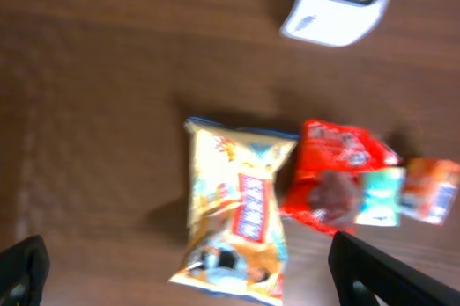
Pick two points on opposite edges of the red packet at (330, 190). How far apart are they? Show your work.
Physical size ≈ 12.8 cm
Opposite edges: (314, 227), (358, 128)
Apparent size = sqrt((358 - 314)^2 + (227 - 128)^2) = 108 px
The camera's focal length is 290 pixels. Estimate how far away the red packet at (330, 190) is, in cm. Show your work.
Depth = focal length * physical size / apparent size = 290 * 12.8 / 108 = 34.4 cm
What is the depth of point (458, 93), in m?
0.381
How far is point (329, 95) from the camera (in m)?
0.376
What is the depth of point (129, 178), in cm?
36.9
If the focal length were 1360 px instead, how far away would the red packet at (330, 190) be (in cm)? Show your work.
Depth = focal length * physical size / apparent size = 1360 * 12.8 / 108 = 161.2 cm
